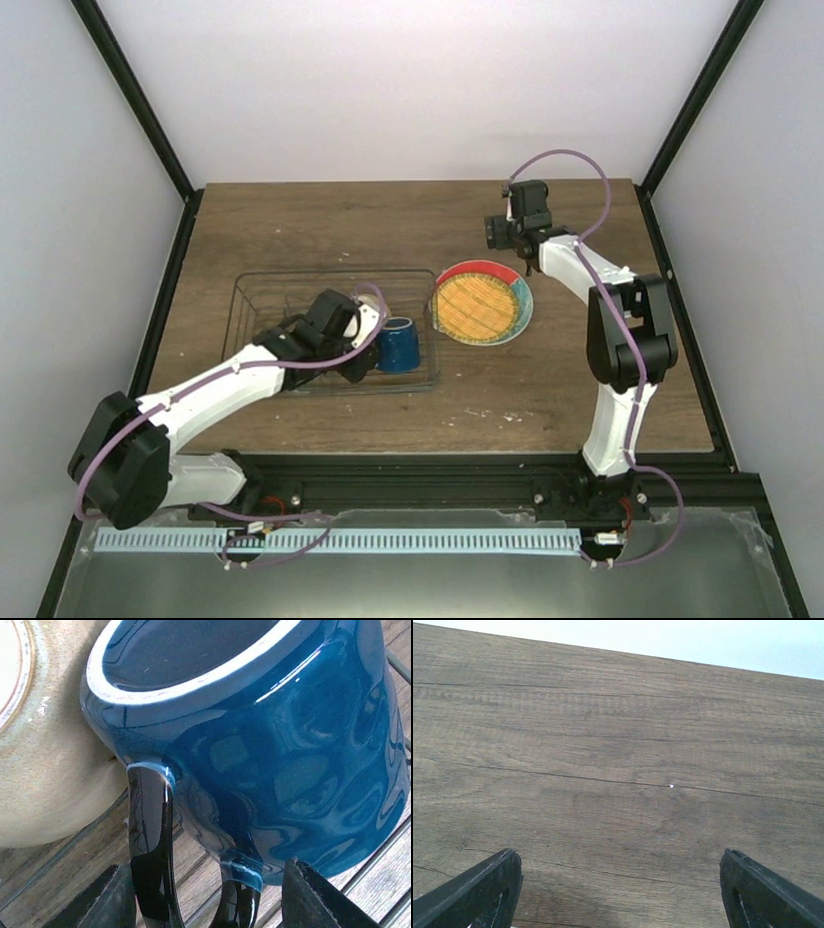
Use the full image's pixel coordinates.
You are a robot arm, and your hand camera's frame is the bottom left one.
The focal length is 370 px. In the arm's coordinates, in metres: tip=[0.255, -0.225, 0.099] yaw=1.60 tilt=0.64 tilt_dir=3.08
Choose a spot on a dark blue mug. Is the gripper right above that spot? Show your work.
Dark blue mug: at (279, 711)
Spot straight below the gripper: (197, 857)
Error right in the picture ~ 0.014 m
Error up in the picture ~ 0.039 m
Picture right, in the arm's axes = (cos(yaw), sin(yaw)) = (cos(1.60), sin(1.60)) = (-0.029, 1.000)
Picture up, in the arm's axes = (-sin(yaw), cos(yaw)) = (-1.000, -0.029)
Move = error right * picture right + error up * picture up = 0.014 * (-0.029, 1.000) + 0.039 * (-1.000, -0.029) = (-0.039, 0.013) m
Target = tip + move = (0.255, -0.225) + (-0.039, 0.013) = (0.216, -0.212) m
Distance to move = sqrt((-0.039)**2 + 0.013**2) = 0.041 m
Lined up (within 0.02 m)? 0.041 >= 0.02, so no
